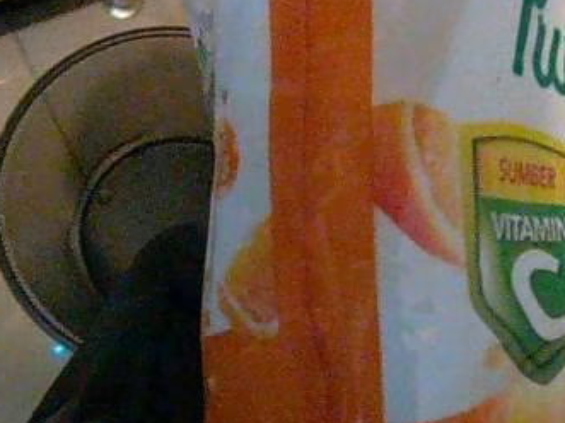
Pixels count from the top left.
- Am I right that the surface at x=87, y=55 is closer to the camera than the surface at x=548, y=272, or not? Return a boolean.
- False
- In this picture, how far from the camera is the orange label at x=419, y=232?
- Approx. 0.062 m.
- Please report the distance between the lens and the surface at x=214, y=256.
- Approx. 0.070 m.
